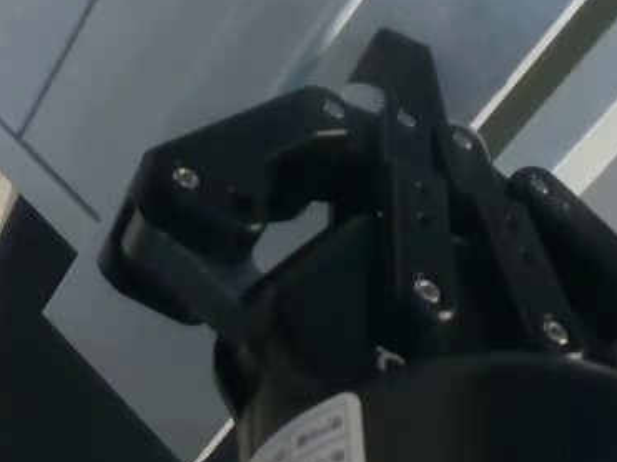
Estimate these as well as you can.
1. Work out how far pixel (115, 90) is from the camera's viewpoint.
Roughly 387mm.
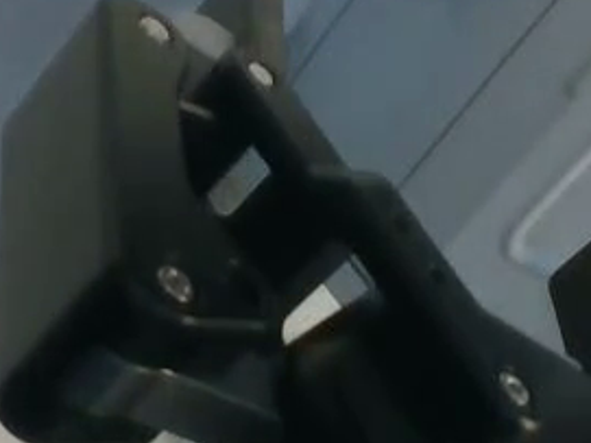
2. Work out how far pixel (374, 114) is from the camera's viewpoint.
Roughly 590mm.
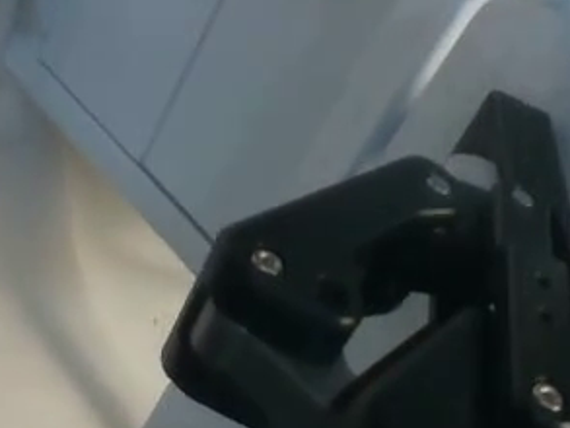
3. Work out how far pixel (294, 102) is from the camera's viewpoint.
Roughly 458mm.
